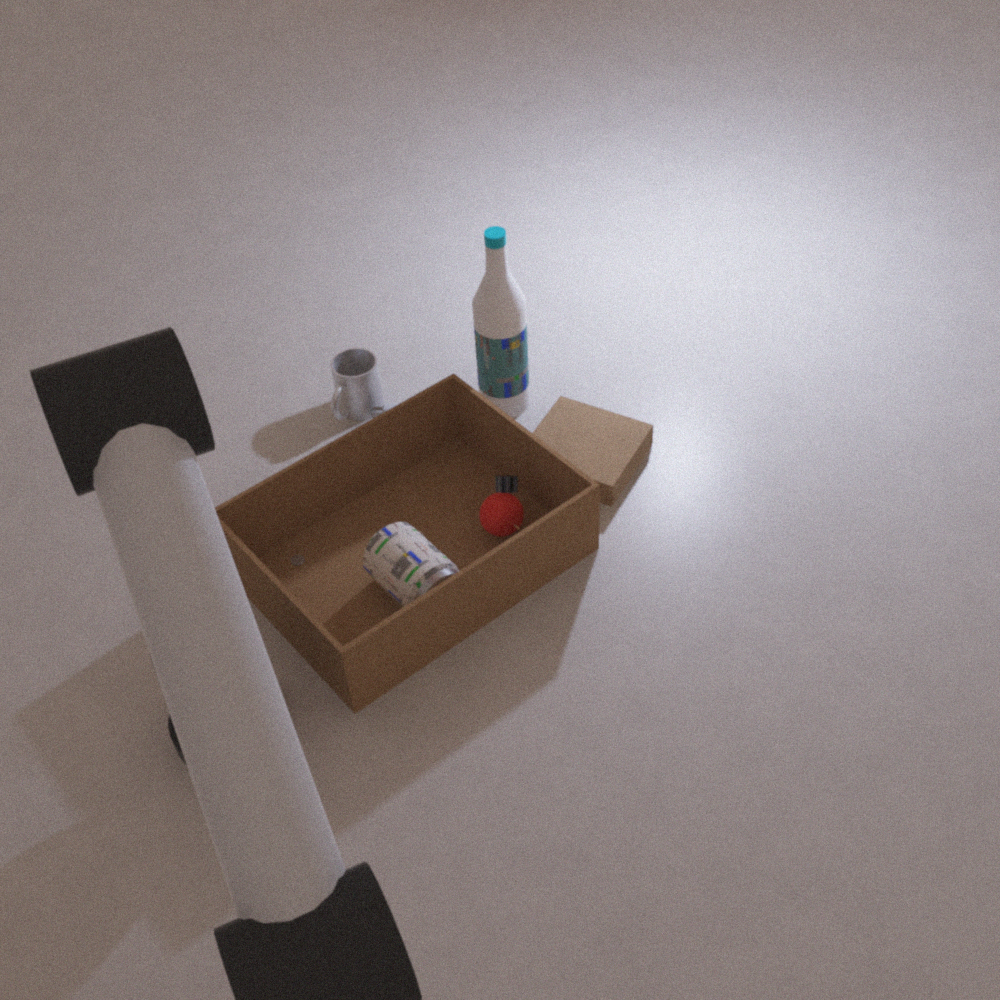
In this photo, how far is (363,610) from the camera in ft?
5.307

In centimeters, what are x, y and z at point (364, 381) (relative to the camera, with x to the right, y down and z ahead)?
(-19.7, -17.3, 182.9)

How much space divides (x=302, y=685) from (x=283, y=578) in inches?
7.01

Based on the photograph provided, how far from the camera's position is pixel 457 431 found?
1825mm

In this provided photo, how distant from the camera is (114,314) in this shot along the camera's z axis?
2093mm

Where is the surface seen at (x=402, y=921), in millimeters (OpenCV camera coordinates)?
(-103, 444, 1323)

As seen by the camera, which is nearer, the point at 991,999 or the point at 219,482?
the point at 991,999

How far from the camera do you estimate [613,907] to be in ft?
4.339

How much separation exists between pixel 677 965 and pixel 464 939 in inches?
8.66

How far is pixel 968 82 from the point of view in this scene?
8.206 feet

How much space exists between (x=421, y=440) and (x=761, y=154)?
3.278ft

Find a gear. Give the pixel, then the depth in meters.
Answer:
[506,483], 1.666 meters

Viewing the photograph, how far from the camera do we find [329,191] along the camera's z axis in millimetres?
2329

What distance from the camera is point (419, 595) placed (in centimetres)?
154.4

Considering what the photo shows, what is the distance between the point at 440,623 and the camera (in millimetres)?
1524

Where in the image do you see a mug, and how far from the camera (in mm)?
[355,384], 1827 mm

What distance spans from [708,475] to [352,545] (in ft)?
1.661

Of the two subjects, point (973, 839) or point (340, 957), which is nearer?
point (340, 957)

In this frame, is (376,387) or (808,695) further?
(376,387)
